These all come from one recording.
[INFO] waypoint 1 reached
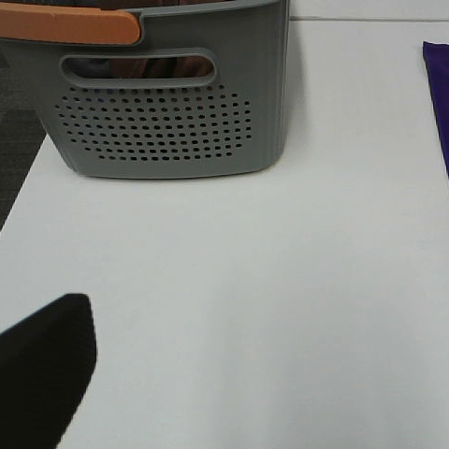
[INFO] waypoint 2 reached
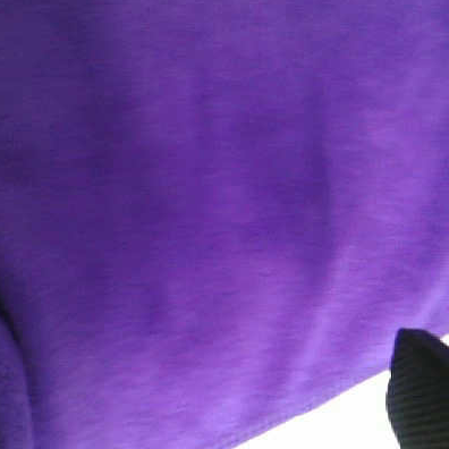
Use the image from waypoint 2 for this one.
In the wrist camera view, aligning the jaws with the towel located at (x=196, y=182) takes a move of 0.1 cm to the right and 3.8 cm up.
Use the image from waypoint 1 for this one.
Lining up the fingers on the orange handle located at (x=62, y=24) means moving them 15.1 cm to the left and 7.4 cm up.
